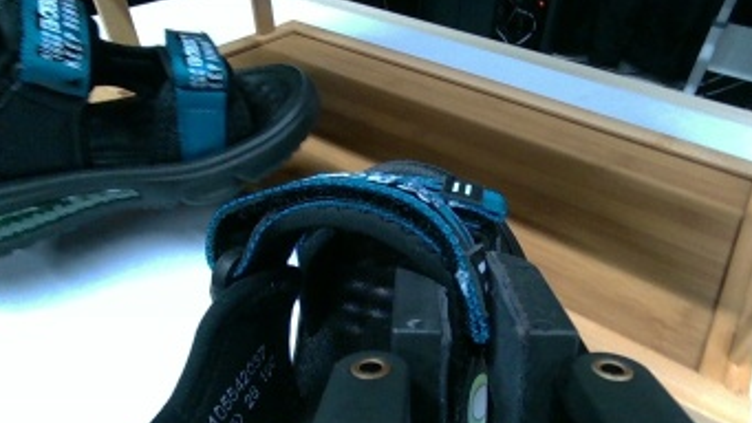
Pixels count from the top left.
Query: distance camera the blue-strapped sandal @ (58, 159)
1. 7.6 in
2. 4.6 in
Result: 1
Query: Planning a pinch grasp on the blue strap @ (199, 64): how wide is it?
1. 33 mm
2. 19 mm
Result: 2
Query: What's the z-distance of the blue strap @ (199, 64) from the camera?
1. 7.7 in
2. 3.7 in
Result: 1
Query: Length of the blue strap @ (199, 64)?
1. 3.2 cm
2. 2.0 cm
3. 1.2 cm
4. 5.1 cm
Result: 4
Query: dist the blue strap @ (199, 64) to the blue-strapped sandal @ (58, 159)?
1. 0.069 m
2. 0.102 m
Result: 1
